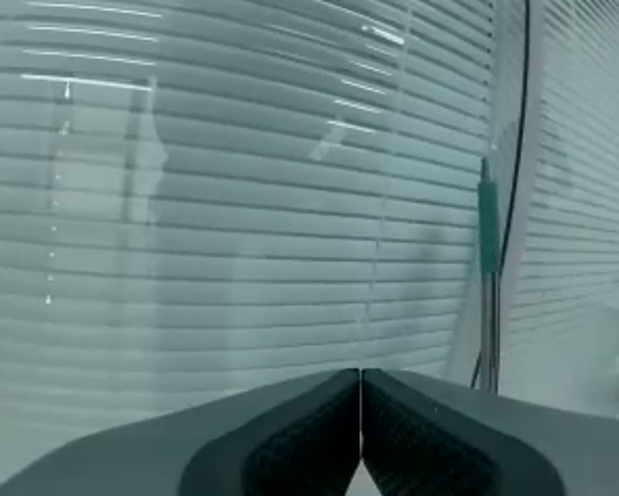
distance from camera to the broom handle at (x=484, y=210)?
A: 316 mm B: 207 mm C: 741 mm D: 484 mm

A: 316 mm

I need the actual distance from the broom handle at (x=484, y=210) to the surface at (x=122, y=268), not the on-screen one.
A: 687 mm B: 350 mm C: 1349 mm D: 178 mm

B: 350 mm

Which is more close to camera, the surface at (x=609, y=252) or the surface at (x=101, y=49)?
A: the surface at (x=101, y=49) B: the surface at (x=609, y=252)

A: the surface at (x=101, y=49)

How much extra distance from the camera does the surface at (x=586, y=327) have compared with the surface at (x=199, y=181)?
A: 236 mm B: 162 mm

A: 236 mm

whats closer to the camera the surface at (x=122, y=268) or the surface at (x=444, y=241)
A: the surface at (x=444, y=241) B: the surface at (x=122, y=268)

B: the surface at (x=122, y=268)

